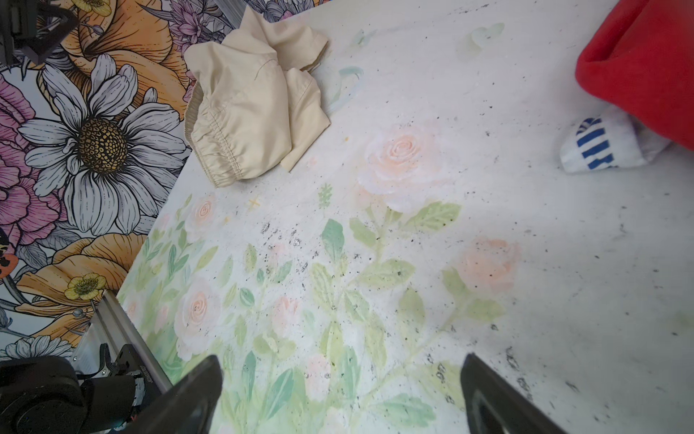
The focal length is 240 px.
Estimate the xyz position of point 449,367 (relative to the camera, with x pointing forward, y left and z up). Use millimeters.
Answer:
(195, -88, -106)

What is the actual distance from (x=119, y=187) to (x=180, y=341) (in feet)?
1.280

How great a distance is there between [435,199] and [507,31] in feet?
0.669

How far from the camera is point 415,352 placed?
211 millimetres

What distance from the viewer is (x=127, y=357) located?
40.5cm

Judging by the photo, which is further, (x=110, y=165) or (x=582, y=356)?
(x=110, y=165)

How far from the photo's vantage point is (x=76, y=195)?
0.487 m

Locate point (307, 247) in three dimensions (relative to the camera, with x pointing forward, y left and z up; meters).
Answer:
(0.310, 0.043, -0.024)

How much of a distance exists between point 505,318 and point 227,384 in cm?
30.9

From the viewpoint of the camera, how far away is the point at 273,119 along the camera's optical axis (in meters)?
0.351

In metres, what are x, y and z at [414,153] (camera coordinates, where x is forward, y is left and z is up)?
(0.279, -0.085, 0.079)

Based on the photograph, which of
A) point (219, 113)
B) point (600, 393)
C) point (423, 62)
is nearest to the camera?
point (600, 393)

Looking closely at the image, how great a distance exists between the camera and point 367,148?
0.317m

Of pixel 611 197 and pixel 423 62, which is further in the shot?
pixel 423 62

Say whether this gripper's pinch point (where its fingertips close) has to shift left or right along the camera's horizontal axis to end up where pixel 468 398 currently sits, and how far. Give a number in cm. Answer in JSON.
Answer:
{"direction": "right", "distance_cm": 4.7}

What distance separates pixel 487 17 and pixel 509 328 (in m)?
0.331

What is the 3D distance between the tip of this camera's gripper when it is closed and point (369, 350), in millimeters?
150

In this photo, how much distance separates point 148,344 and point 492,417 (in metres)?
0.513

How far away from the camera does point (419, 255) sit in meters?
0.238

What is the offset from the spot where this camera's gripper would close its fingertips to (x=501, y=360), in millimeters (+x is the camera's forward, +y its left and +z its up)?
(87, -122, -42)

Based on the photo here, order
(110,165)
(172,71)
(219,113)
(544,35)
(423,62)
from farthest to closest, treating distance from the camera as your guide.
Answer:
(172,71) → (110,165) → (219,113) → (423,62) → (544,35)

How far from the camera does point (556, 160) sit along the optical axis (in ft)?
0.682

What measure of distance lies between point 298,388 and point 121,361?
0.368 meters

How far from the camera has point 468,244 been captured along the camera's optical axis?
21.9cm

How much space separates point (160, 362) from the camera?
0.375 metres

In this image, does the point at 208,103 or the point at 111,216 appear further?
the point at 111,216

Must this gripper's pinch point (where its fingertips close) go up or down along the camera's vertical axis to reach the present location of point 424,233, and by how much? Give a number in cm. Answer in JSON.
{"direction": "up", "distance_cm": 4.4}
